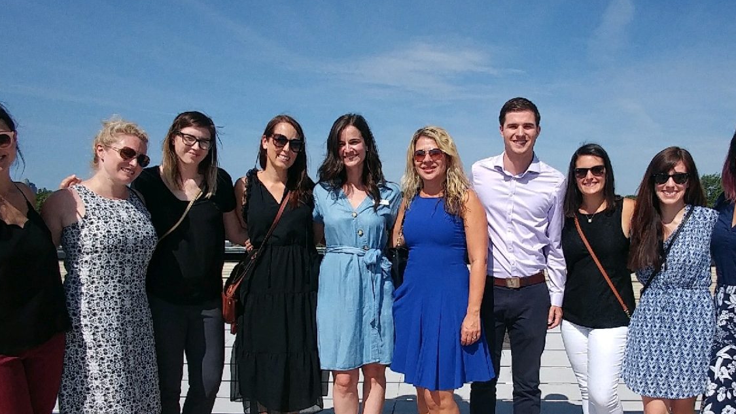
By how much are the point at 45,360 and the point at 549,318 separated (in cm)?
221

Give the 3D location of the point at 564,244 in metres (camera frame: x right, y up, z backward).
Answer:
(0.98, -0.19, -3.00)

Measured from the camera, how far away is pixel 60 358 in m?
2.65

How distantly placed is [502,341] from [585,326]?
42cm

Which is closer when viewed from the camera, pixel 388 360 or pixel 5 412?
pixel 5 412

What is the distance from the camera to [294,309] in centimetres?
310

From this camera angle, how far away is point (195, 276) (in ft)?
9.94

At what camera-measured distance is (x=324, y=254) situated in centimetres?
319

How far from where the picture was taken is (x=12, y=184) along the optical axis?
262cm

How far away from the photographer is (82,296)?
2739 mm

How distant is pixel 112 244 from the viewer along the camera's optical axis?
109 inches

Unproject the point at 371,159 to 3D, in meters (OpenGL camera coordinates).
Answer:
(0.04, 0.22, -3.19)

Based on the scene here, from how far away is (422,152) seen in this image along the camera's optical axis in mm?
2965

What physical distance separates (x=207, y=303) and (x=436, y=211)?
1193 mm

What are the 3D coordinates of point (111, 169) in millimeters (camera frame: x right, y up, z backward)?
(-1050, 140, -2828)

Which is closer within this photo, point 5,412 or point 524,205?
point 5,412

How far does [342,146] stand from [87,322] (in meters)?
1.35

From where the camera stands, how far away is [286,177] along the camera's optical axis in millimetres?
3181

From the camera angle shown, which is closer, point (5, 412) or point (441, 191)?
point (5, 412)

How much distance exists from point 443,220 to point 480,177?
38 cm

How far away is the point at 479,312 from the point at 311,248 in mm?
905
